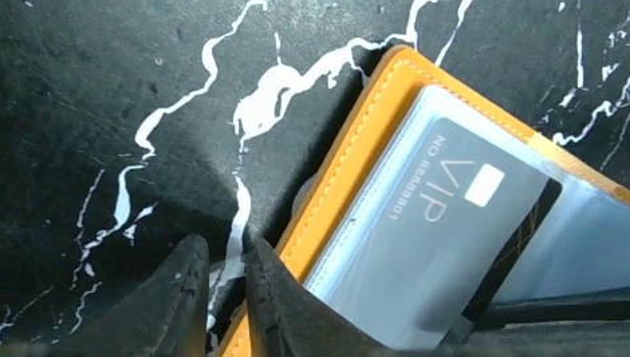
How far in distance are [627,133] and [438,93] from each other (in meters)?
0.083

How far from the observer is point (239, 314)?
15.9 cm

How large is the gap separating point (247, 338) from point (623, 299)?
11.0 cm

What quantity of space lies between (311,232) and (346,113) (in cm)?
3.2

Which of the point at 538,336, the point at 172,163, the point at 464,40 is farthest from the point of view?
the point at 538,336

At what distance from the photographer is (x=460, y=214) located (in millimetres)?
169

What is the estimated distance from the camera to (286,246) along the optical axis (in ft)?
0.500

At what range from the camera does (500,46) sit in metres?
0.166

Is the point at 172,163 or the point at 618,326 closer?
the point at 172,163

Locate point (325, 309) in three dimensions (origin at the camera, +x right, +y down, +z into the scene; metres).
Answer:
(0.001, 0.022, 0.097)

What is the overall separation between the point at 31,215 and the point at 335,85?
0.080 metres

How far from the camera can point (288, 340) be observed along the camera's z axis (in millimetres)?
82

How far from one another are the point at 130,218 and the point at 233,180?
1.07 inches

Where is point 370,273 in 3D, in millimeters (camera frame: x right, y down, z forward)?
(15, 26, 163)

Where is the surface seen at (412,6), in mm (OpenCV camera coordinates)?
(24, -43, 150)

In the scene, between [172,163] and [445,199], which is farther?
[445,199]

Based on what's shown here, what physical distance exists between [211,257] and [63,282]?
0.038 m

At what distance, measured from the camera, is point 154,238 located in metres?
0.141

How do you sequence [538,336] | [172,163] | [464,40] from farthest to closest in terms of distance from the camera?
[538,336] > [464,40] > [172,163]

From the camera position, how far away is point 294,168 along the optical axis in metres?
0.151

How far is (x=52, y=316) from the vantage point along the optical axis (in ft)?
0.449

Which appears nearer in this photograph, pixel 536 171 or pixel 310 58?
pixel 310 58

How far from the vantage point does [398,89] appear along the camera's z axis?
14.9 centimetres
